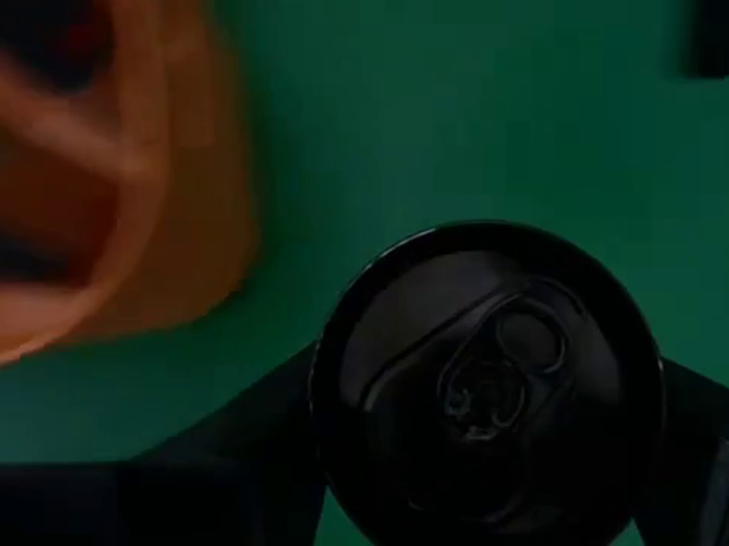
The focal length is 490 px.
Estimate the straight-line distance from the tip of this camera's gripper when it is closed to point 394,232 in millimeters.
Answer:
134

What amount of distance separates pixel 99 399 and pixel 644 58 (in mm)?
312

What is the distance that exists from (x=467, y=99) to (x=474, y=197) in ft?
0.164

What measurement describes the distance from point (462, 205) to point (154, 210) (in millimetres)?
139

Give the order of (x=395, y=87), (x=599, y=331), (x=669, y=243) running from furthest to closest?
(x=395, y=87) → (x=669, y=243) → (x=599, y=331)

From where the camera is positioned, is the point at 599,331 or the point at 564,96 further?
the point at 564,96

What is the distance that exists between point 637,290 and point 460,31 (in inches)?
6.00

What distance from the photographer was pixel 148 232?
139 millimetres

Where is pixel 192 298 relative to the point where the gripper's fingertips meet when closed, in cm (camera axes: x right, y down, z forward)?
(-8.9, -1.0, 9.5)

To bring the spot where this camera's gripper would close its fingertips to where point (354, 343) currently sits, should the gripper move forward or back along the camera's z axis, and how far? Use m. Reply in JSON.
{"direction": "back", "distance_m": 0.024}

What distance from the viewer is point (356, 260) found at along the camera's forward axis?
23.7 centimetres

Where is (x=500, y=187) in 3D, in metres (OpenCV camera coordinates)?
(0.065, -0.041, 0.229)

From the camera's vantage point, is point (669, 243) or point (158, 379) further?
point (158, 379)

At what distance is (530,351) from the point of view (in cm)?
7.8

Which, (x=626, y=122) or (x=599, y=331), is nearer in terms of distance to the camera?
(x=599, y=331)

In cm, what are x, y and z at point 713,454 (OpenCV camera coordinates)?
(4.5, 2.4, 5.9)

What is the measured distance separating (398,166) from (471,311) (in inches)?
6.66

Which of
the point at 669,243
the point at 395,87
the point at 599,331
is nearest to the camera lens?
the point at 599,331

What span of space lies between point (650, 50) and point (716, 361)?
0.149 metres

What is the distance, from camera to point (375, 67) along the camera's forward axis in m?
0.248

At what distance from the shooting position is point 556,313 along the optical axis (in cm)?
7.9

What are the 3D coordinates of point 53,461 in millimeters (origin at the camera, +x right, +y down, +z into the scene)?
(-150, 92, 252)

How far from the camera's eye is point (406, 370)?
3.23 inches

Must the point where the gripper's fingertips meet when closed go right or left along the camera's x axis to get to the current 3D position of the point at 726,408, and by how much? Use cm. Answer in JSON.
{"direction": "right", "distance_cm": 3.2}

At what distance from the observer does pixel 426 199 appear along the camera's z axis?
0.772ft

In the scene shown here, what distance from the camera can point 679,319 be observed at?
0.207 meters

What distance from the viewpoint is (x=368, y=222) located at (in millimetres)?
239
